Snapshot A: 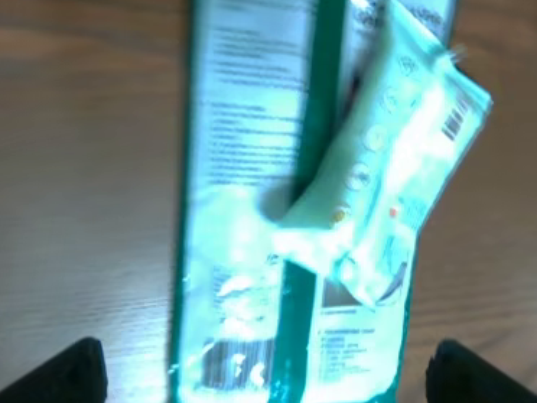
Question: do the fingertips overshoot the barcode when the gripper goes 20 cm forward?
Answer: yes

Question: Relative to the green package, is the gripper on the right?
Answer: no

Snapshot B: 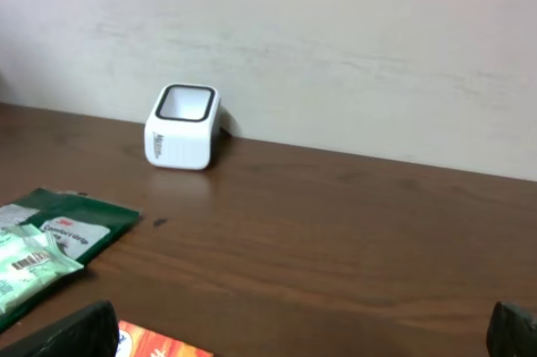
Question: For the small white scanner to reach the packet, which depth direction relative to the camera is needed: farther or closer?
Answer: closer

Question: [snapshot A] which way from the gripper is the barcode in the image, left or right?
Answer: left

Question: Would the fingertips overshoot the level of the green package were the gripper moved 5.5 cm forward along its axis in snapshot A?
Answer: no

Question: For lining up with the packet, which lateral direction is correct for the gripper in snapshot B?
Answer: left

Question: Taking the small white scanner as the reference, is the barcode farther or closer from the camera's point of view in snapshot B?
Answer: closer

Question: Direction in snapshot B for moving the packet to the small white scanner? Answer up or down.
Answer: up

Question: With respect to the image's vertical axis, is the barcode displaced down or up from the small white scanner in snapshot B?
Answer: down

